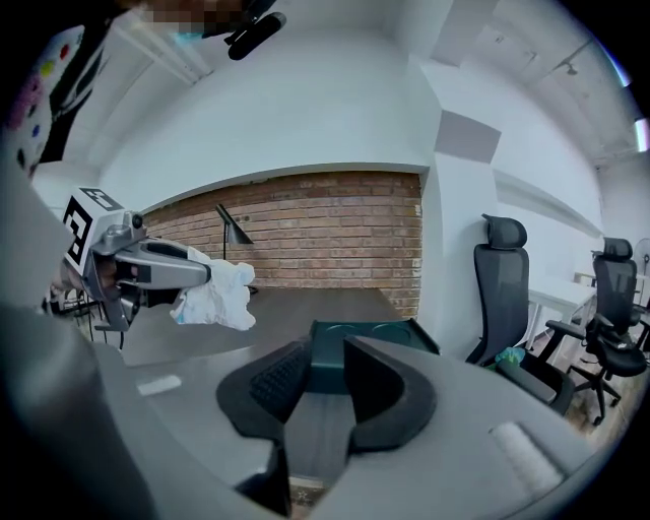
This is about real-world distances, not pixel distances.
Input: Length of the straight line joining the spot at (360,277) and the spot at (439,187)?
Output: around 63.5 centimetres
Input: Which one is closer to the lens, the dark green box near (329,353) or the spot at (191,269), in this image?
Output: the spot at (191,269)
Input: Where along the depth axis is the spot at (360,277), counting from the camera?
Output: around 87.9 centimetres
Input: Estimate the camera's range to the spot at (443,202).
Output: around 59.9 centimetres
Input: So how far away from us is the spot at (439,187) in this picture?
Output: around 59.9 centimetres
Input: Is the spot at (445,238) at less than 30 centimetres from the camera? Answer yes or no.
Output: no
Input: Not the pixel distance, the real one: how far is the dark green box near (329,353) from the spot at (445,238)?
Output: around 72.6 centimetres
